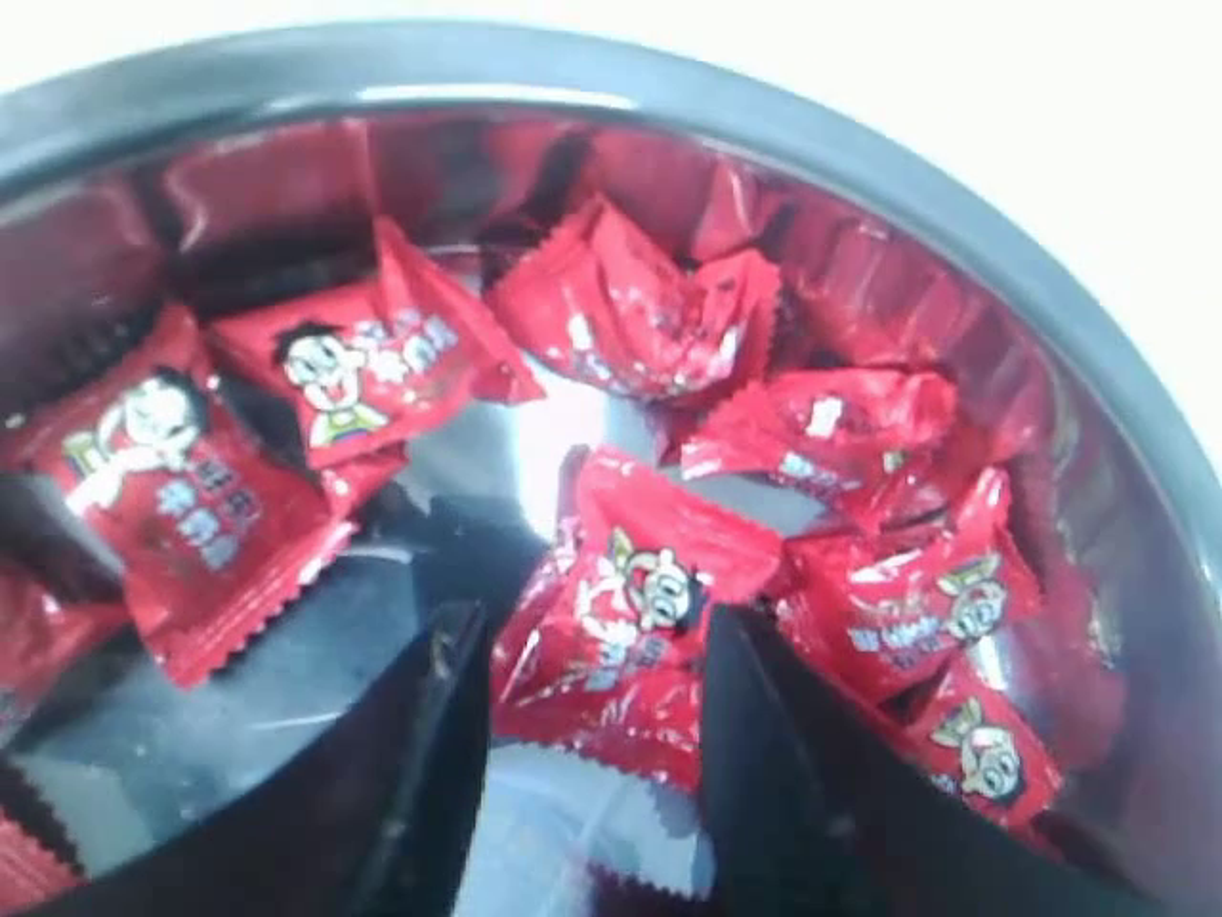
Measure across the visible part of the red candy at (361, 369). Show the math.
Physical size: about 2.5 cm
Opposite edges: (296, 411), (475, 298)
Size in the image = sqrt((475 - 296)^2 + (411 - 298)^2) = 212 px
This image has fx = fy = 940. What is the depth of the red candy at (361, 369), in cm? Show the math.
Distance from the camera = focal length * physical size / size in the image = 940 * 2.5 / 212 = 11.1 cm
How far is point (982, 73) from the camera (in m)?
0.166
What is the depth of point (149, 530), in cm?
10.6
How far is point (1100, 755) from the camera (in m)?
0.152
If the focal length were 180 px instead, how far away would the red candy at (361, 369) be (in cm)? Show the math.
Distance from the camera = focal length * physical size / size in the image = 180 * 2.5 / 212 = 2.1 cm
